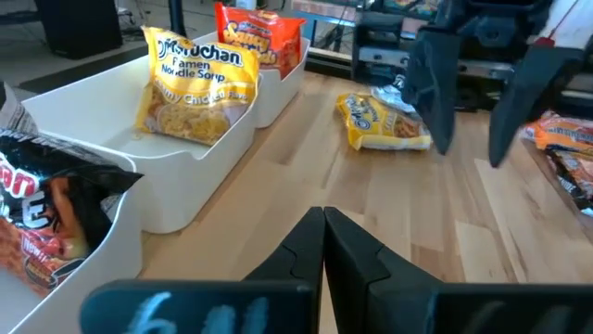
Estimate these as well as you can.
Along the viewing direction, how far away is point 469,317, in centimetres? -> 3.6 cm
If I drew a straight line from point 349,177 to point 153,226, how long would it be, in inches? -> 7.9 in
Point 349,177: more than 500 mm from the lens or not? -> Nope
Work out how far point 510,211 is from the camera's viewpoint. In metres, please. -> 0.318 m
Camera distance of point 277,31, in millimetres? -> 455 mm
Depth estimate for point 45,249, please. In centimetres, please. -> 15.7 cm
